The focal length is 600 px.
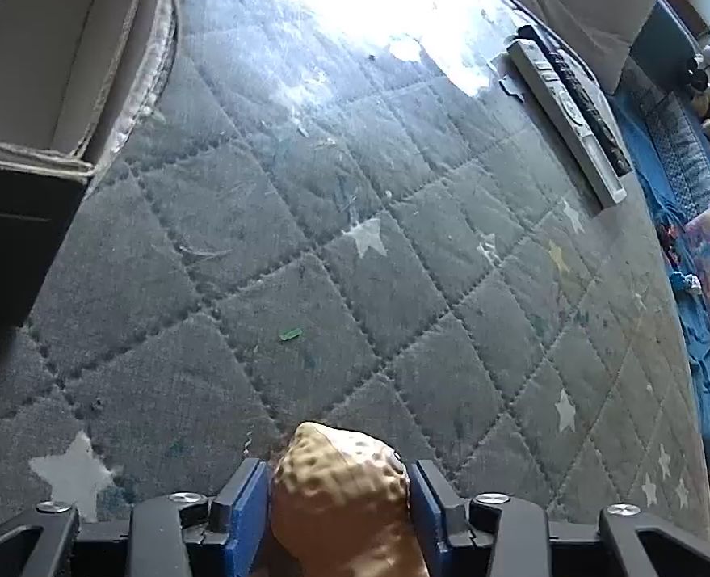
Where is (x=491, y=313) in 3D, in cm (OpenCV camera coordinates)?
(6.7, 1.2, 28.9)

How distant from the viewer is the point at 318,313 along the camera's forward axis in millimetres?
219

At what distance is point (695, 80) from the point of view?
1.94m

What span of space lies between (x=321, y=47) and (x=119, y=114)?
0.683 ft

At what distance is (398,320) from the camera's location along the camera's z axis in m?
0.24

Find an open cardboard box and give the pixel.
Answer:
[111, 4]

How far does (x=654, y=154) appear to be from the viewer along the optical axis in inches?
74.74

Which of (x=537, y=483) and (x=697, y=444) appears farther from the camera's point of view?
(x=697, y=444)

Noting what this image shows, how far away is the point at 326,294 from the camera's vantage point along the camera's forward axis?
22.6 cm

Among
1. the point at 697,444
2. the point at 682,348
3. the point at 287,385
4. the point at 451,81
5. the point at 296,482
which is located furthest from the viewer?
the point at 682,348

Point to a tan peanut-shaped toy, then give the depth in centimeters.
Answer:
(349,533), 13.5 centimeters

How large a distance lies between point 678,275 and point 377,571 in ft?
5.19

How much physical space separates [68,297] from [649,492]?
1.131ft

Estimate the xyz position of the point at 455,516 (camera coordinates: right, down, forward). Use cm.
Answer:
(2.0, 4.4, 10.9)

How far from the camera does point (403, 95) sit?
1.064ft

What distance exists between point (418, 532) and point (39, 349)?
11.1 cm

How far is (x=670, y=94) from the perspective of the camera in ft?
6.51

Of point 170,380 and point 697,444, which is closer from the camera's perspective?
point 170,380

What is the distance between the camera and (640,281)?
452mm
